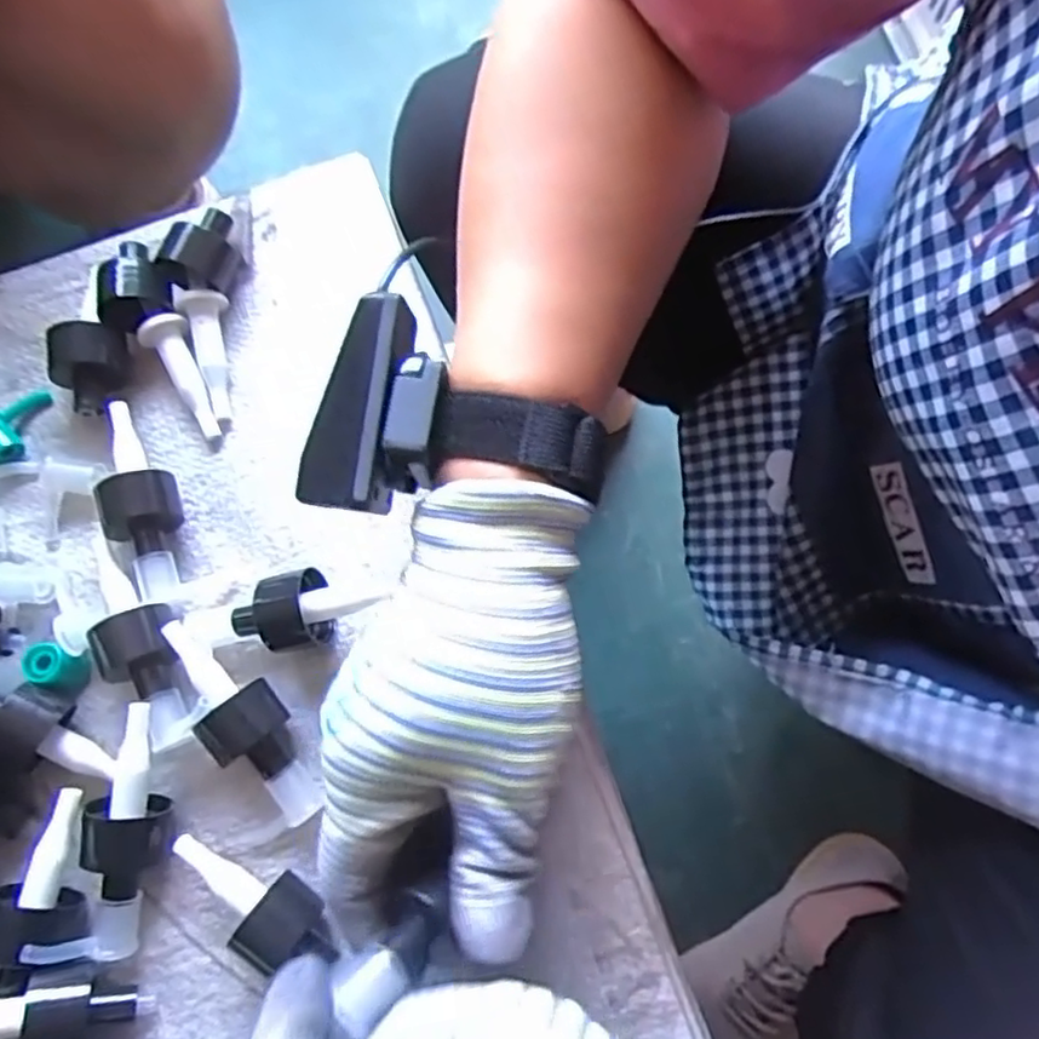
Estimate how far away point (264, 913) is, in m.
0.273
